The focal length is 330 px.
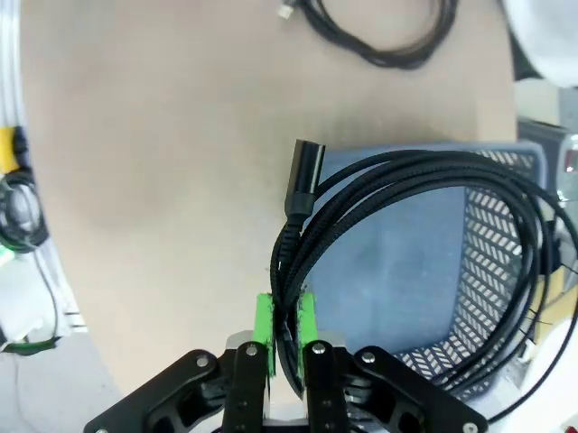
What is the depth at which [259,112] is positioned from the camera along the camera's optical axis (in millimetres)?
308

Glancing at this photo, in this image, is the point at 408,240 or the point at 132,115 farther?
the point at 408,240

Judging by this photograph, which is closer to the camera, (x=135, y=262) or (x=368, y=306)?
(x=135, y=262)

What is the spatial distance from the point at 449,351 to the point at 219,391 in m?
0.40

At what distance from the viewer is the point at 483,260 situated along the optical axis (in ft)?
1.06

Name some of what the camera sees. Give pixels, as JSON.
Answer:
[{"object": "held cable", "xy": [398, 180]}]

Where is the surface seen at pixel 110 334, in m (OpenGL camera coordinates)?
(-0.240, -0.148, -0.376)

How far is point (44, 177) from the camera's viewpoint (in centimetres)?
30.4

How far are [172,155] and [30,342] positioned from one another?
1.723ft

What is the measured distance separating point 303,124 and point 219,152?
3.53 inches

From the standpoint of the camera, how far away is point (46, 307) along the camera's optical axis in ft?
1.59

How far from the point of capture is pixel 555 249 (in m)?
1.27

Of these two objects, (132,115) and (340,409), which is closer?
(340,409)

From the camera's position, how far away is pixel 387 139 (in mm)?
327

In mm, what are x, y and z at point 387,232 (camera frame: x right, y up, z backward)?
(111, -9, -357)

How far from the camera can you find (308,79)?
0.30 m

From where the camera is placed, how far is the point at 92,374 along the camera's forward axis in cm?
68.6
